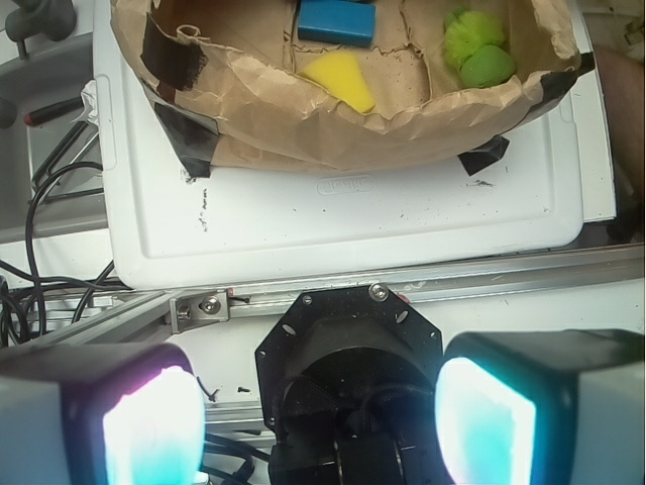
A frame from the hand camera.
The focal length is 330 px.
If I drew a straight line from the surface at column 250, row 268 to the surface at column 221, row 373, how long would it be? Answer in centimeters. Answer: 10 centimeters
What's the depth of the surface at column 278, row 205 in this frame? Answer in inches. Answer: 11 inches
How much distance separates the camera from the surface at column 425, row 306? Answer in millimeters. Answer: 287 millimeters
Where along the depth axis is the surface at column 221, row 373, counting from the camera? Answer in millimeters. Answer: 289 millimeters
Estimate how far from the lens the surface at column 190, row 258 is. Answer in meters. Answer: 0.29 meters
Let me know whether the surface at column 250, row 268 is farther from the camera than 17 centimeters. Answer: Yes
